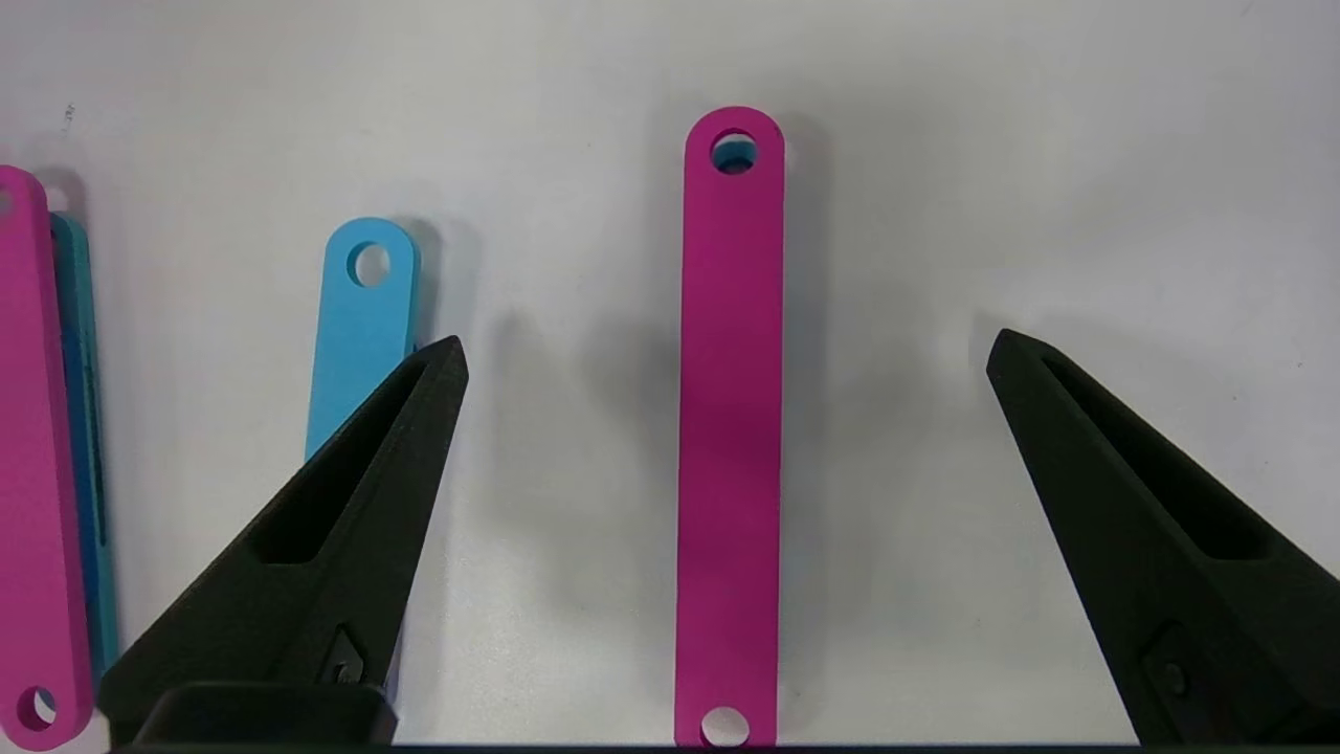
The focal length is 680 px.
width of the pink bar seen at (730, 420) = 1.9 cm
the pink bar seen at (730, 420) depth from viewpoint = 13.2 cm
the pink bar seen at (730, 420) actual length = 11.7 cm
